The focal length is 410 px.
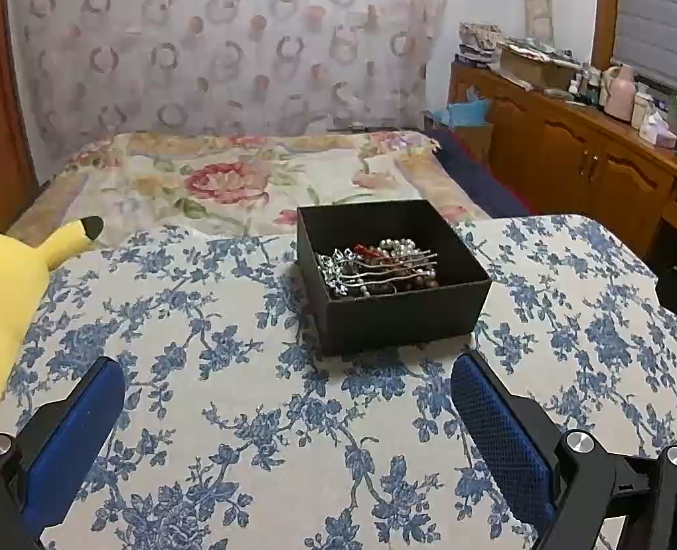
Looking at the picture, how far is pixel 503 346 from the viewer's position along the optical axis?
0.317 metres

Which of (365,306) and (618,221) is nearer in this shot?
(365,306)

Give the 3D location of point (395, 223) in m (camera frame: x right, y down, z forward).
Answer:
(0.056, -0.048, 0.389)

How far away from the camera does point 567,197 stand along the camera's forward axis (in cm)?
150.3

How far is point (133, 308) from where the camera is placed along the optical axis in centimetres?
31.9

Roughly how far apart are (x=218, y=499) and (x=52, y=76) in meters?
2.238

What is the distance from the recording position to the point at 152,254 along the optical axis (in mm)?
380

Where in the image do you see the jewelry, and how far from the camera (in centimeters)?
(379, 266), 34.3 centimeters

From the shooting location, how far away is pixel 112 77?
1665 mm

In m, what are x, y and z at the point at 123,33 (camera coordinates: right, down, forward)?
(-1.034, -1.189, 1.549)

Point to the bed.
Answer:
(250, 176)

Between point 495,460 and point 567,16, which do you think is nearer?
point 495,460

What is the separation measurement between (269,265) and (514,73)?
1.869m

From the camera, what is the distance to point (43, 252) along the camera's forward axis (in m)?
0.542

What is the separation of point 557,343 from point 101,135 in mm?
2235

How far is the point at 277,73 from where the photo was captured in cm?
192.7

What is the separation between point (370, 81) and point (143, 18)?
1.256m

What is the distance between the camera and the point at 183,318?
1.041ft

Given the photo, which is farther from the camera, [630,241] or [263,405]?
[630,241]
